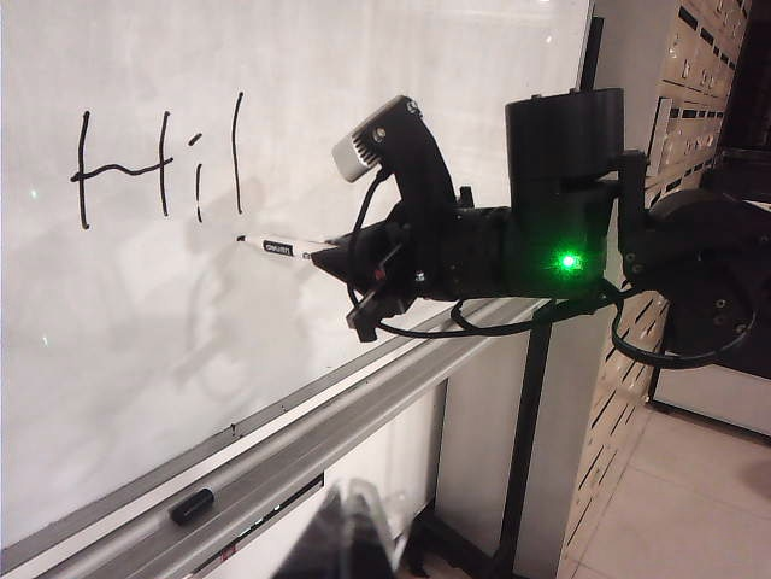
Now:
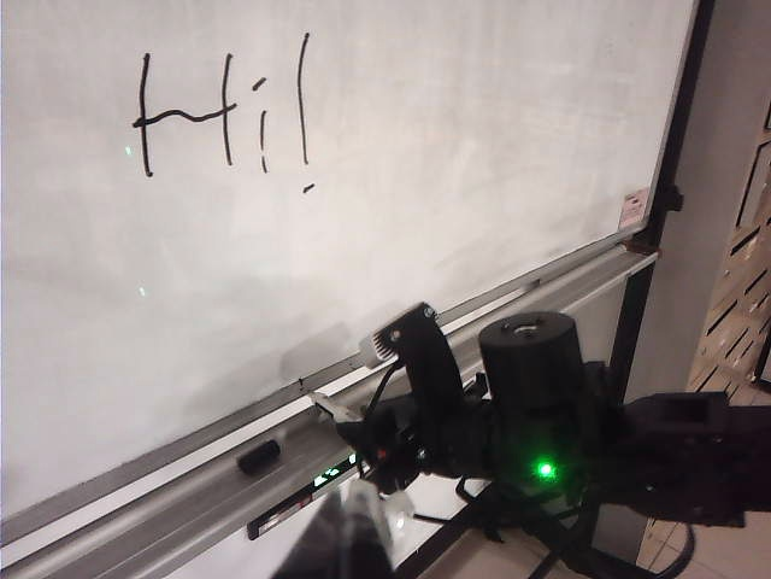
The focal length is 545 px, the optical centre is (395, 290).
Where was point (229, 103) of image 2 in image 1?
[166, 157]
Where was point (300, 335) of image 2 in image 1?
[233, 381]
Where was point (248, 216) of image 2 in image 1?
[183, 265]
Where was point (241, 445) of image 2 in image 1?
[171, 498]
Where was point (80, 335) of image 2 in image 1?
[9, 392]
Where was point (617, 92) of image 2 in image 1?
hidden
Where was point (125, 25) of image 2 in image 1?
[66, 85]
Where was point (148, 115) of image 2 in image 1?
[86, 169]
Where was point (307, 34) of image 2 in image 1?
[241, 93]
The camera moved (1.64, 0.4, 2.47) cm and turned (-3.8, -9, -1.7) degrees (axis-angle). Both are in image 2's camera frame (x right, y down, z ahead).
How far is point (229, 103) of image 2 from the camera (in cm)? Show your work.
Same point in image 1: (166, 157)
Lens distortion: small
Corrected for the turn = (166, 157) rotated by (3.8, 9, 1.7) degrees = (262, 120)
Shift in x = 262 - 229 = 33 px
Pixels from centre = 262 - 395 = -133 px
Depth = (focal length · move right - pixels from centre · move ahead) / shift = (545 · 1.64 - (-133) · 2.47) / 33 = (893.8 - (-328.51)) / 33 = 1222.31 / 33 = 37.0 cm
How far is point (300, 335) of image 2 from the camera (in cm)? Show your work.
Same point in image 1: (233, 381)
Lens distortion: small
Corrected for the turn = (233, 381) rotated by (3.8, 9, 1.7) degrees = (322, 338)
Shift in x = 322 - 300 = 22 px
Pixels from centre = 322 - 395 = -73 px
Depth = (focal length · move right - pixels from centre · move ahead) / shift = (545 · 1.64 - (-73) · 2.47) / 22 = (893.8 - (-180.31)) / 22 = 1074.11 / 22 = 48.8 cm
